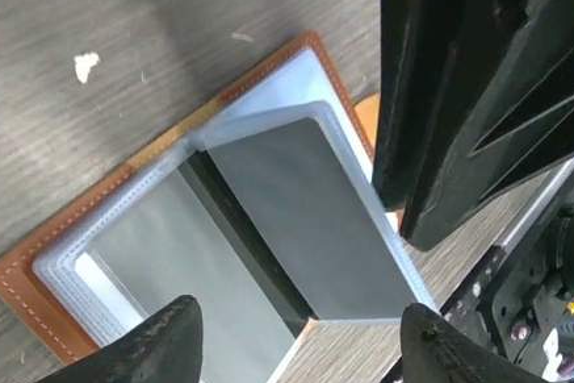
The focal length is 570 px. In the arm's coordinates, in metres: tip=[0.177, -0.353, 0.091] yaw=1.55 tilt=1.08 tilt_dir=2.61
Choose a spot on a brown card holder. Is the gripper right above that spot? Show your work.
Brown card holder: pixel (20, 288)
Going straight down, the gripper lands at: (162, 294)
Error right in the picture ≈ -0.049 m
Error up in the picture ≈ 0.004 m
Picture right, in the arm's axes = (cos(yaw), sin(yaw)) = (cos(1.55), sin(1.55)) = (0.021, 1.000)
Picture up, in the arm's axes = (-sin(yaw), cos(yaw)) = (-1.000, 0.021)
Move = error right · picture right + error up · picture up = -0.049 · (0.021, 1.000) + 0.004 · (-1.000, 0.021) = (-0.005, -0.049) m
Target = tip + move = (0.177, -0.353) + (-0.005, -0.049) = (0.172, -0.402) m
Distance to move = √((-0.005)² + (-0.049)²) = 0.049 m
Lined up (within 0.02 m)? 0.049 ≥ 0.02, so no
